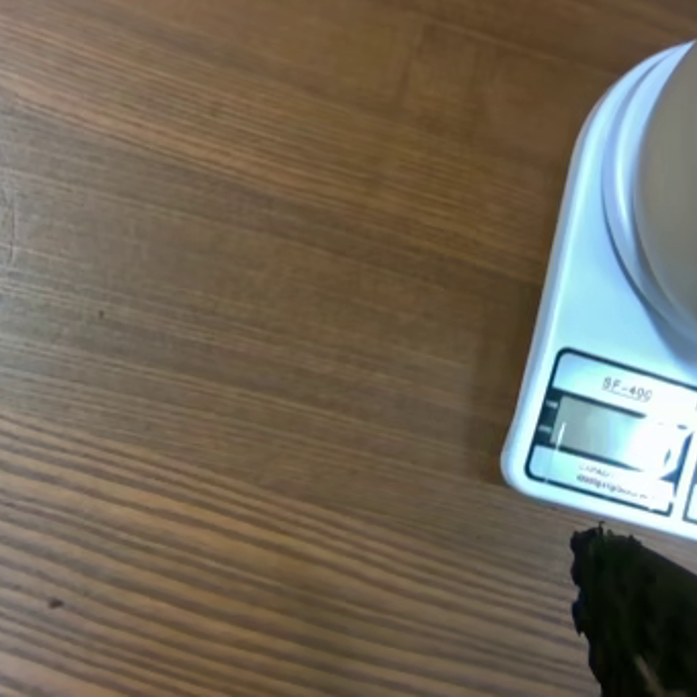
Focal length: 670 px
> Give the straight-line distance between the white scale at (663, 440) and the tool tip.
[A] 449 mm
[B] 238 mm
[B]
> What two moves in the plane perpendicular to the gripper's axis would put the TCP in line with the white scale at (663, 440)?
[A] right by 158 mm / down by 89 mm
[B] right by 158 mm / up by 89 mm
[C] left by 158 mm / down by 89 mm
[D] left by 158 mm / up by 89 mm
[A]
